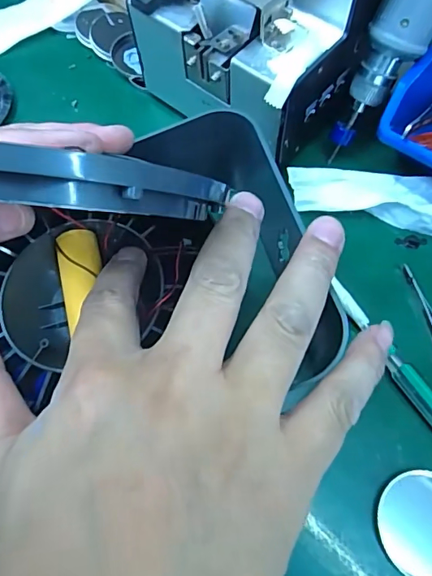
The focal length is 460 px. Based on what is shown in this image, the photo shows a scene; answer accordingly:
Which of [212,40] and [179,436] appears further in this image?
[212,40]

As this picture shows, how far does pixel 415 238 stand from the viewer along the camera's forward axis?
294mm

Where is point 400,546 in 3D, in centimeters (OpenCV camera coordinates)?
(8.8, 12.2, 23.4)

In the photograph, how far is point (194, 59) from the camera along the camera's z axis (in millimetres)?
274

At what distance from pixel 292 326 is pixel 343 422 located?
0.127 ft

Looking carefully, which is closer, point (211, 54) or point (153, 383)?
point (153, 383)

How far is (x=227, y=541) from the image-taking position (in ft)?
0.471

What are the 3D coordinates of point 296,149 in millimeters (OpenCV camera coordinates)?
(55, -94, 308)

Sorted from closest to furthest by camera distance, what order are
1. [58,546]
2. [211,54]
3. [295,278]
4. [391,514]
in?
[58,546]
[295,278]
[391,514]
[211,54]

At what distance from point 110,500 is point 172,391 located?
0.117 feet

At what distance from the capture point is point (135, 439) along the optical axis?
146mm

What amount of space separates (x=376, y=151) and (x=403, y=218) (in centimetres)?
6.1

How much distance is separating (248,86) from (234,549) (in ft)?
0.713

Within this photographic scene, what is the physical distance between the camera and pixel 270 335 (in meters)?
0.165

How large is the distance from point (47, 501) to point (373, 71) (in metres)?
0.269

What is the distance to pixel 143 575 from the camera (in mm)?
133

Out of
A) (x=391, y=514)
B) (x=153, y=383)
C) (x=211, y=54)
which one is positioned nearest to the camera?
(x=153, y=383)

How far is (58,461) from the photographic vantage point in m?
0.143

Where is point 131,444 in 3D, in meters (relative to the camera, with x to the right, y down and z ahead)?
(-0.026, 0.047, 0.145)

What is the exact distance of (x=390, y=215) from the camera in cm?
29.3

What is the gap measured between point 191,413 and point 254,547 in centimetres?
4.3

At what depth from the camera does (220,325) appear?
16.9 cm

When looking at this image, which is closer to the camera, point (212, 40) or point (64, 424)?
point (64, 424)
